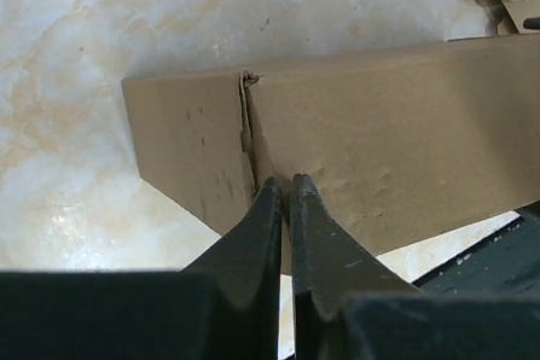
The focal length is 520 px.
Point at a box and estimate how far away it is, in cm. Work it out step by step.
Position in the image: (441, 132)
Edges: (421, 46), (443, 232)
Apparent span = sqrt((443 - 421)^2 + (232 - 46)^2) = 187 px
True span: about 6.4 cm
Depth = focal length * true span / apparent span = 520 * 6.4 / 187 = 17.8 cm
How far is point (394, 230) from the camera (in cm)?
15.8
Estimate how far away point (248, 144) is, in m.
0.158
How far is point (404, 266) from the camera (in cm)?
41.9
